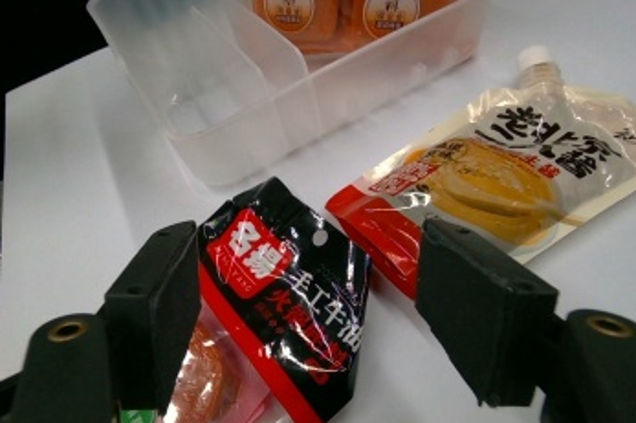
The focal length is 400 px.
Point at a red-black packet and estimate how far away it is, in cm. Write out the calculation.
Position in the image: (285, 268)
Edge pixels: (237, 341), (362, 250)
Size in pixels = √((362 − 237)² + (341 − 250)²) = 155 px
Real size ≈ 6.5 cm
Depth = focal length × real size / size in pixels = 400 × 6.5 / 155 = 16.8 cm
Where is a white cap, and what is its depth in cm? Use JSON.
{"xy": [536, 55], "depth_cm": 22.7}
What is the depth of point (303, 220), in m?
0.190
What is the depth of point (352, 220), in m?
0.191
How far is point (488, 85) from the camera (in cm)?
25.6
